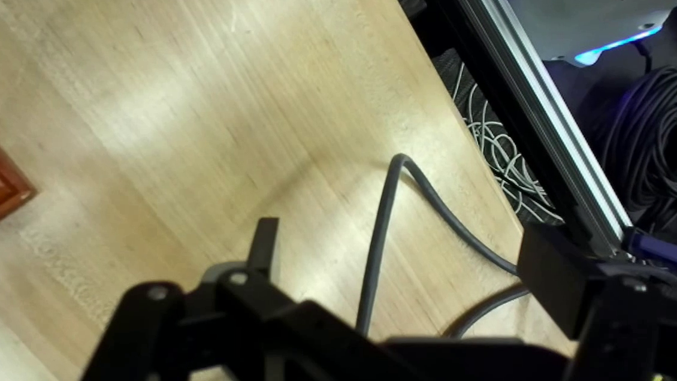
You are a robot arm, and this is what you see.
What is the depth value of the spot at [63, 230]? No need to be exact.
about 200 mm
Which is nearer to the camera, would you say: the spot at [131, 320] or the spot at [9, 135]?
the spot at [131, 320]
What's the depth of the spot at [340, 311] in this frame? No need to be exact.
about 255 mm
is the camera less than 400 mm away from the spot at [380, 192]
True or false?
true
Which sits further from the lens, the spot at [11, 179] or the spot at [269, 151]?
the spot at [269, 151]
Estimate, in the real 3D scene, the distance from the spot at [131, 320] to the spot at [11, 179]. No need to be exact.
about 130 mm
